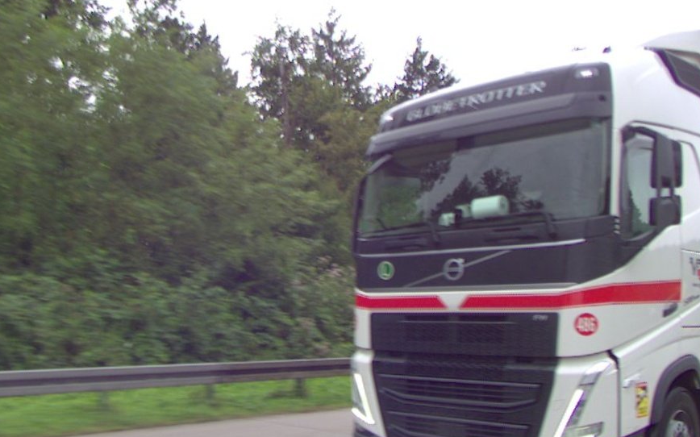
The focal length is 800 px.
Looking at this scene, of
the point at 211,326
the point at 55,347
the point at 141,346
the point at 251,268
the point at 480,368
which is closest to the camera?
the point at 480,368

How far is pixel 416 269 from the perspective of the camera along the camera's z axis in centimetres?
728

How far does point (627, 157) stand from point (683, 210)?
54 cm

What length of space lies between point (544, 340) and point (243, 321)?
42.0ft

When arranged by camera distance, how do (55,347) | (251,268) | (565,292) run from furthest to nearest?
(251,268), (55,347), (565,292)

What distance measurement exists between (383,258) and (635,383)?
90.5 inches

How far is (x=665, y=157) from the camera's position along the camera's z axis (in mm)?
6481

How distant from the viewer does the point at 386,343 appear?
24.4 feet

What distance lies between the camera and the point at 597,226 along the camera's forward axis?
6.36 m

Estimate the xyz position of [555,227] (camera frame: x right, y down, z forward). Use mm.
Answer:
(1513, 87, 6515)

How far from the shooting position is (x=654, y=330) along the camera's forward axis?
6603 mm

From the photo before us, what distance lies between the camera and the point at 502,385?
6.60 m

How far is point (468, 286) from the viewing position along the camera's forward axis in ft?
22.5

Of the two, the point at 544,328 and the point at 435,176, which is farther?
the point at 435,176

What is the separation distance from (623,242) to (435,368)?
5.86ft

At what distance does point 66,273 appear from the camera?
1732 centimetres

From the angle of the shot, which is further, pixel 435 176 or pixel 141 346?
pixel 141 346

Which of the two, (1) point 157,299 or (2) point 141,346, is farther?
(1) point 157,299

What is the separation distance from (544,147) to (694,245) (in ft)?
5.69

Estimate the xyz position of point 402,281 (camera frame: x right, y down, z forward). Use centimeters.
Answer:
(45, 55, 738)

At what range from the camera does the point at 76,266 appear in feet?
57.3

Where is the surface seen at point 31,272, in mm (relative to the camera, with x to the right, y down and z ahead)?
(-7331, 1152, 17565)

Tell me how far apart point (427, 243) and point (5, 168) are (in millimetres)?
12795
